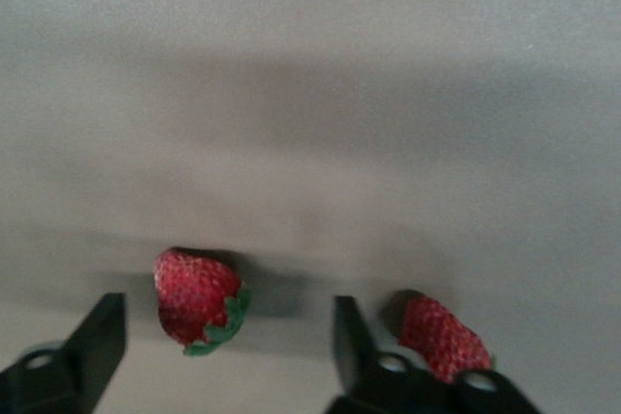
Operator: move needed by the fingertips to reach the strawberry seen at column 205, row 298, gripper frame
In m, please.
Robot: 0.008 to the left, 0.013 up, 0.016 back
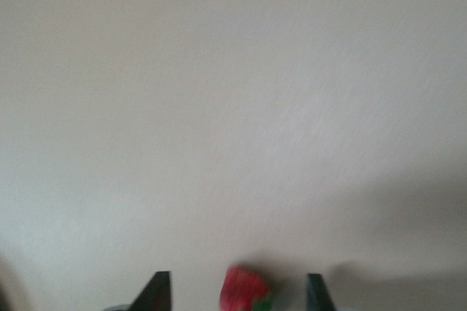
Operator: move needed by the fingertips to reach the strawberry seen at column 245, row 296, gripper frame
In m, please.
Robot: 0.002 to the right, 0.016 down, 0.019 forward
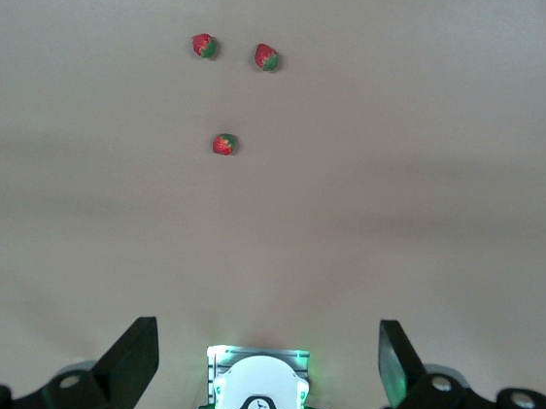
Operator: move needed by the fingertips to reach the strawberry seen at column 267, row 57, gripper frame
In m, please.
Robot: 0.027 to the left, 0.202 up, 0.390 forward
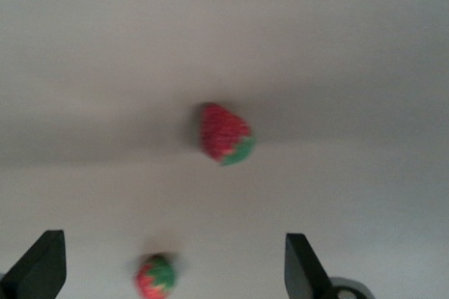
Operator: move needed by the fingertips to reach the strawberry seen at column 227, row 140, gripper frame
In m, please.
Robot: 0.026 to the right, 0.030 up, 0.069 forward
